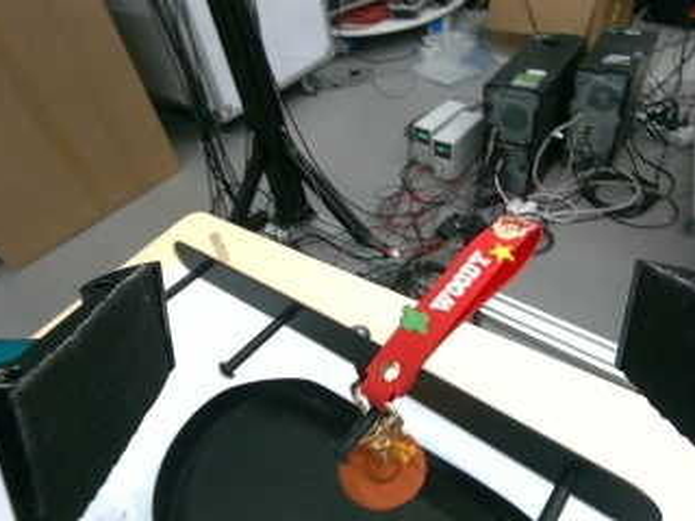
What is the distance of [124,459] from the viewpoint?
1.251ft

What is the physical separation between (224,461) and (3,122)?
1.546 m

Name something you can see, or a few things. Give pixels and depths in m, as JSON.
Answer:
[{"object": "red strap printed WOODY", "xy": [452, 296], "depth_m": 0.189}]

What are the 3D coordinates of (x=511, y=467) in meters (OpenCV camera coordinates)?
(0.114, 0.145, 0.329)

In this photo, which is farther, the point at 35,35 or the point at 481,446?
the point at 35,35

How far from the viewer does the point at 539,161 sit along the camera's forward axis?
147.7cm

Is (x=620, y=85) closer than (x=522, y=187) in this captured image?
Yes

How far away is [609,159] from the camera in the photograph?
1476 mm

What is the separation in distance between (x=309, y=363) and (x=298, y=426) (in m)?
0.061

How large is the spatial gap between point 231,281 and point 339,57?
7.633ft

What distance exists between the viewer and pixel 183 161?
1.992 meters

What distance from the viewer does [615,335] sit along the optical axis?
3.630 ft

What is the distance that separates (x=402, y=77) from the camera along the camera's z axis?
7.381ft

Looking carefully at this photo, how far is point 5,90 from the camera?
139.7cm

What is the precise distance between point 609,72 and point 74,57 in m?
1.615

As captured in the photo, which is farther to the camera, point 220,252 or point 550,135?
point 550,135

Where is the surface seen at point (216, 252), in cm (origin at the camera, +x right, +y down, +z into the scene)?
(-16.1, -0.9, 57.6)

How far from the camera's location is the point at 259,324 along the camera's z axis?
18.18 inches
